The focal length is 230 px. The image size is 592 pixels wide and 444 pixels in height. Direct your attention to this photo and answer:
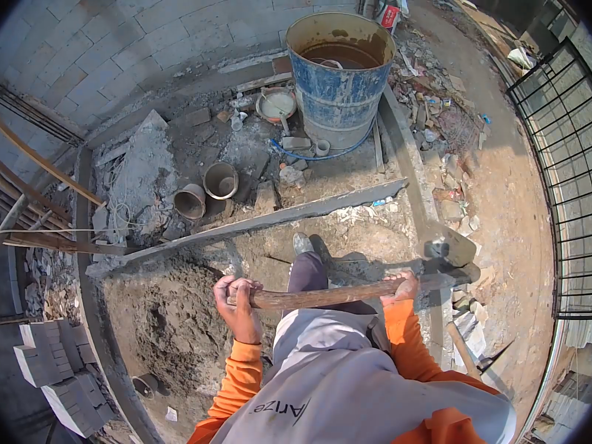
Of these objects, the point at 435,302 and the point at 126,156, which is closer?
the point at 435,302

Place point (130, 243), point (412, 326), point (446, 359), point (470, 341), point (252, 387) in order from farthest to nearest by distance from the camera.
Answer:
point (130, 243) > point (446, 359) > point (470, 341) > point (412, 326) > point (252, 387)

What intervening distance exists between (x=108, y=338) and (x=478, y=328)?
10.854ft

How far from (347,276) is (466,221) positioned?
1.22 metres

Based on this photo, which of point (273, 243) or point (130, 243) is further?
point (130, 243)

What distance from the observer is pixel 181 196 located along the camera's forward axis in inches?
58.15

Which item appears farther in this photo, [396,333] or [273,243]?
[273,243]

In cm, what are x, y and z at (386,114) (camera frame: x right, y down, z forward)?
(71.4, -83.8, 154.4)

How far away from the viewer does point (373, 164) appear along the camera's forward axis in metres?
1.74

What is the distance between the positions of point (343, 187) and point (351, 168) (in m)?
0.17

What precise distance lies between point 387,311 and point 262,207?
123.8 centimetres

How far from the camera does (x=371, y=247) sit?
56.12 inches

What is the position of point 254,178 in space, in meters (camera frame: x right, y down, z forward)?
(-0.312, -0.322, 1.660)

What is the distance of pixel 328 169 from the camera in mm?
1724

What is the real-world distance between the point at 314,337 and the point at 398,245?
1161 mm

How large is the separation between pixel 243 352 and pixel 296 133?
1.75 meters

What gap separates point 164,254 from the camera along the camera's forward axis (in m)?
1.64

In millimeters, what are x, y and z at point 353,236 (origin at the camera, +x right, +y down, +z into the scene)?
(381, 96, 1467)

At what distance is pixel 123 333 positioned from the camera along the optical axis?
5.153 feet

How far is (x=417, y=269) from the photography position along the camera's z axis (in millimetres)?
1419

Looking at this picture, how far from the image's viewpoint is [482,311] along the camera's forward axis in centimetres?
136.2

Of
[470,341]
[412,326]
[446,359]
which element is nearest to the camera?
[412,326]

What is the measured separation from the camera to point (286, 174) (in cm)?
165.5
